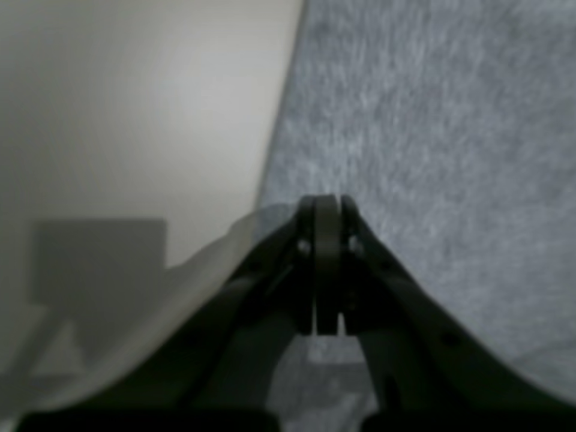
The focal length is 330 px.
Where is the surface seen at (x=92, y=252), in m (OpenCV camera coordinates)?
(-0.080, 0.015, 0.144)

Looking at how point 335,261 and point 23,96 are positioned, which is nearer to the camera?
point 335,261

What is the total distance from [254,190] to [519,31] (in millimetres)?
141

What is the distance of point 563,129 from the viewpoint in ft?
0.474

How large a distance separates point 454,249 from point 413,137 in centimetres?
5.8

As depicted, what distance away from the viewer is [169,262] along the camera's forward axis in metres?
0.145

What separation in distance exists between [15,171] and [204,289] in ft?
0.285

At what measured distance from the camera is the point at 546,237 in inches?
5.96

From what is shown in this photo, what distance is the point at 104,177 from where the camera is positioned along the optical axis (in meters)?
0.140

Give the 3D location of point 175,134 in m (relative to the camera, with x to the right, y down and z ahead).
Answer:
(-0.046, -0.034, 0.140)

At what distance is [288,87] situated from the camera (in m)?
0.141

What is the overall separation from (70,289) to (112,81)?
87 millimetres

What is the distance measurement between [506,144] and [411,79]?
0.056m

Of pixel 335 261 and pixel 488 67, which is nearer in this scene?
pixel 335 261

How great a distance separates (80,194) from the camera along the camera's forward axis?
14.1cm

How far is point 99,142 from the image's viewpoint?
13.9 cm

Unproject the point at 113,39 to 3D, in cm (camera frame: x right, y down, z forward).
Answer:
(-6.8, -6.9, 13.5)

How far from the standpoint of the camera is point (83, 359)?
148mm

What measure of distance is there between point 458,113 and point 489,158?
0.087 ft

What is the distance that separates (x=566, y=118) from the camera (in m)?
0.144

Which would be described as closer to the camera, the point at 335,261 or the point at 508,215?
the point at 335,261
